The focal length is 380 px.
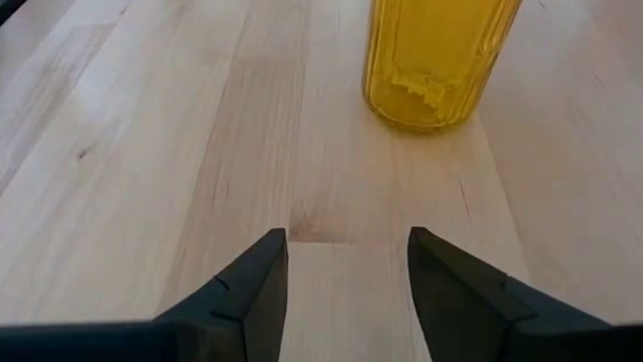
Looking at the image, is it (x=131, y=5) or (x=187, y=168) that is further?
(x=131, y=5)

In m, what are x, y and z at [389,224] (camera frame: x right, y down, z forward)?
(0.028, 0.018, 0.161)

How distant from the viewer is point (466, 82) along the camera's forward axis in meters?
0.172

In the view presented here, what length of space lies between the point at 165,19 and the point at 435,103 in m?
0.206

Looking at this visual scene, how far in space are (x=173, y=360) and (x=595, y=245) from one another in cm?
17.1

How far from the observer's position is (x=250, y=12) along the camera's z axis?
0.272 meters

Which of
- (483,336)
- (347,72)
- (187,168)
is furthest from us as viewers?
(347,72)

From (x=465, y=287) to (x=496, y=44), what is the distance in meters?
0.126

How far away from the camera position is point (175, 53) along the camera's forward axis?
24.3 cm

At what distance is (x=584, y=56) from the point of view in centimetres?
22.9

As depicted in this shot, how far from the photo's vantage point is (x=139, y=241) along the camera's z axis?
0.158 meters

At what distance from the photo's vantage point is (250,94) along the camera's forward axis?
21.6 cm

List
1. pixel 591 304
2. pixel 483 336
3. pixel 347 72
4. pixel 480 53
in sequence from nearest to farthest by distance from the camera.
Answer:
1. pixel 483 336
2. pixel 591 304
3. pixel 480 53
4. pixel 347 72

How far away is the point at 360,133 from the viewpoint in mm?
194

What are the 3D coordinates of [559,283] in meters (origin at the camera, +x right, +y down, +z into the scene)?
(0.090, 0.038, 0.143)

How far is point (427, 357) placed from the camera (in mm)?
128

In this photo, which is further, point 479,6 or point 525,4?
point 525,4

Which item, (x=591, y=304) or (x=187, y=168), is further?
(x=187, y=168)

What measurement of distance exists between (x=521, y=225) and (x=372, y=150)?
0.239 ft

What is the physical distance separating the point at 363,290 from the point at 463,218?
2.13 inches

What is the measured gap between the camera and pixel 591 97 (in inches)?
8.15

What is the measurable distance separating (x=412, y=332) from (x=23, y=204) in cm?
18.0

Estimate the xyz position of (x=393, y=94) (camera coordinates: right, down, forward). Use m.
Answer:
(0.035, -0.042, 0.185)
